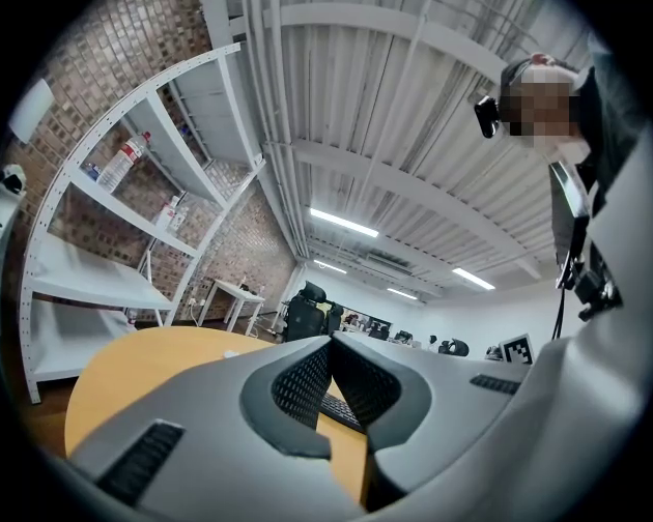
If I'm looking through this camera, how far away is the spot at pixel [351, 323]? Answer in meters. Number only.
3.990
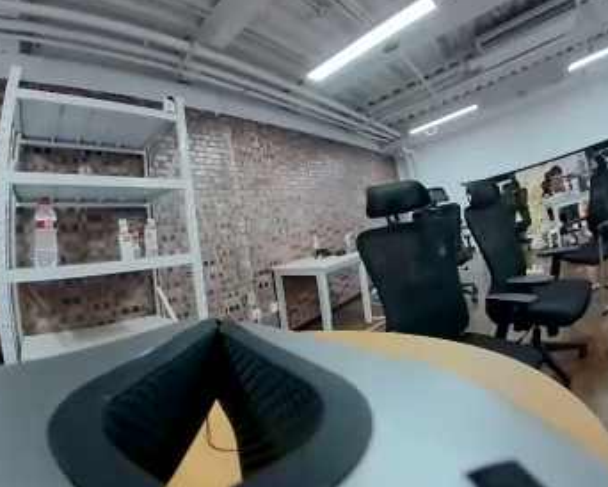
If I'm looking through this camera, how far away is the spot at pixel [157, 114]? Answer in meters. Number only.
1.157
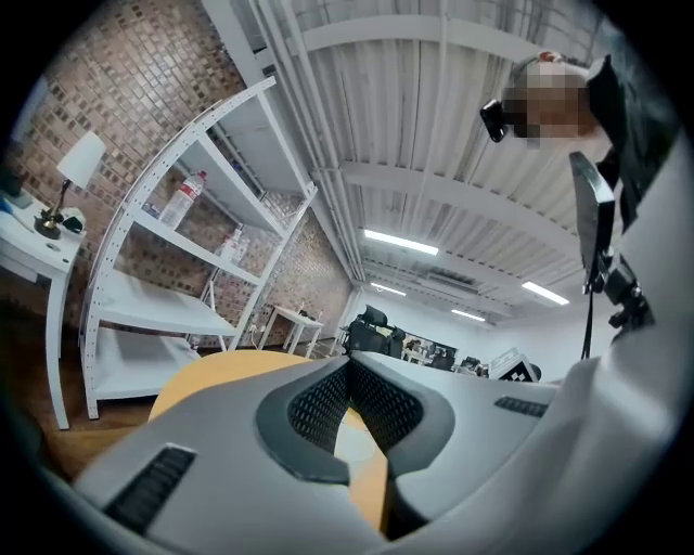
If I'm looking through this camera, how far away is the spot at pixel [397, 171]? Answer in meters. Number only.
1.698
